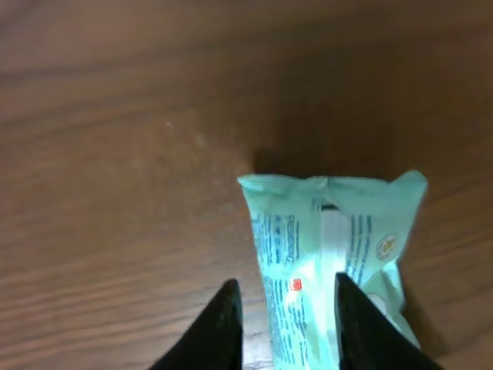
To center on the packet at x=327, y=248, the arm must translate right.
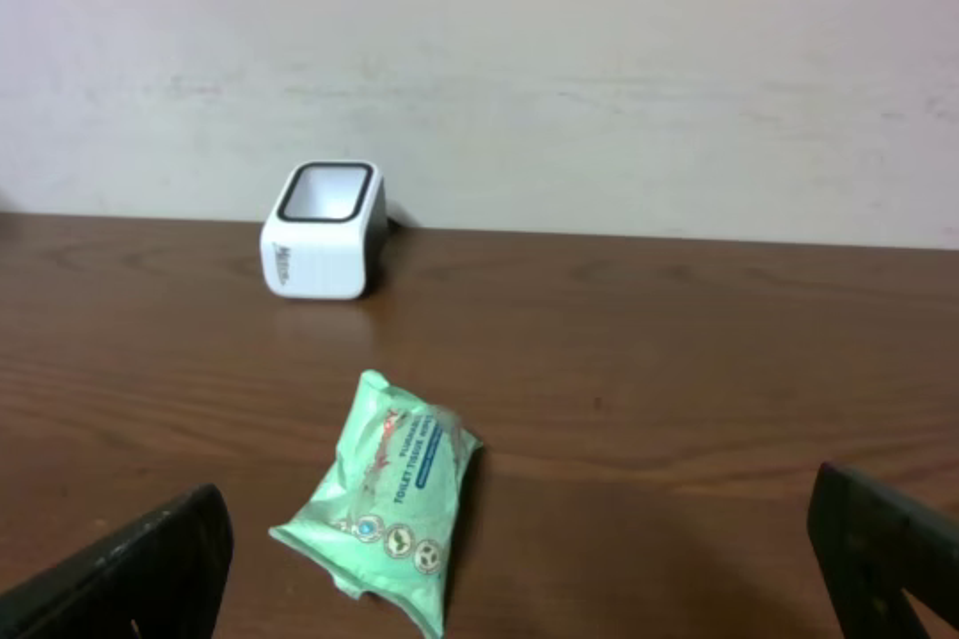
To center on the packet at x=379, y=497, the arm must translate left.
